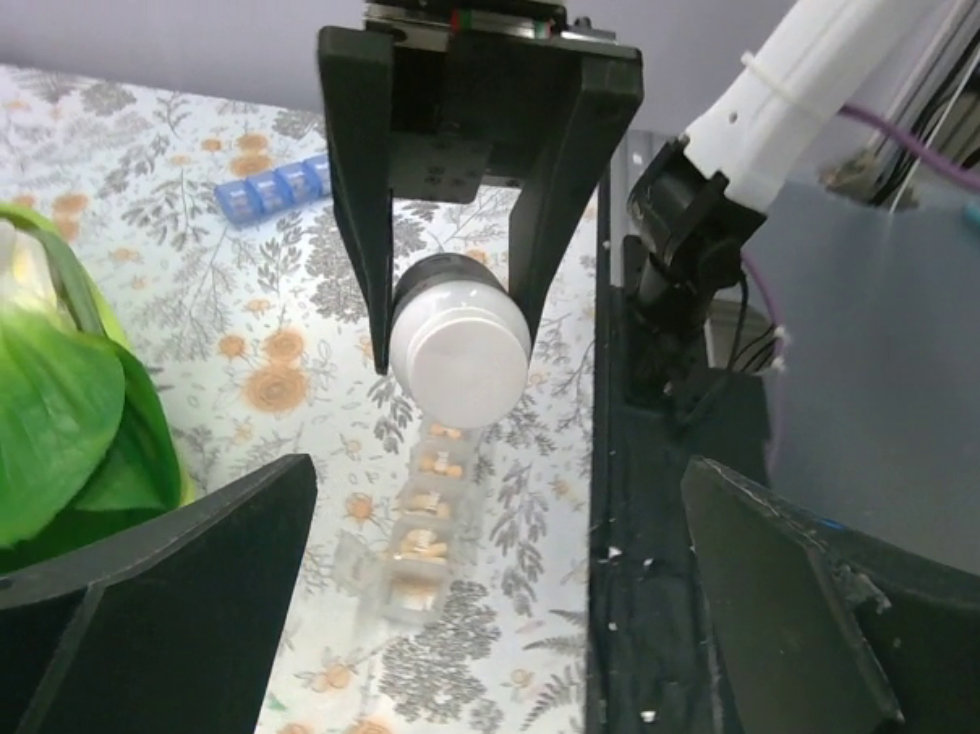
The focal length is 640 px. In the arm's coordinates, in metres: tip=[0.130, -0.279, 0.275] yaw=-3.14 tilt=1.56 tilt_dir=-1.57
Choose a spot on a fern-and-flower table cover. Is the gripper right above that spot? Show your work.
Fern-and-flower table cover: at (247, 323)
Where the gripper would land: (451, 721)
Gap right in the picture ≈ -0.179 m
Gap up in the picture ≈ 0.277 m
Picture right, in the arm's axes = (cos(yaw), sin(yaw)) = (cos(-3.14), sin(-3.14)) = (-1.000, -0.002)
Picture up, in the arm's axes = (-sin(yaw), cos(yaw)) = (0.002, -1.000)
Move = gap right · picture right + gap up · picture up = -0.179 · (-1.000, -0.002) + 0.277 · (0.002, -1.000) = (0.180, -0.277) m
New position = tip + move = (0.130, -0.279) + (0.180, -0.277) = (0.310, -0.556) m
Length of the move = √(0.180² + (-0.277)²) = 0.330 m
Lined up (within 0.02 m)? 0.330 ≥ 0.02, so no
